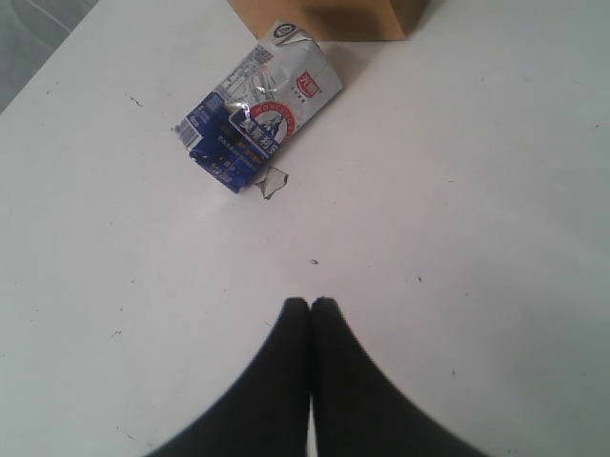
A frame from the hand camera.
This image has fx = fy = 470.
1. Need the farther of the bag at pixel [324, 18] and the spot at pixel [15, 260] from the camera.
the spot at pixel [15, 260]
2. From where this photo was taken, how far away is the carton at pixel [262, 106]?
26.5 centimeters
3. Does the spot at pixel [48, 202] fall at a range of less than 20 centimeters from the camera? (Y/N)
N
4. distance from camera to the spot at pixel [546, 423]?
15.8 centimeters
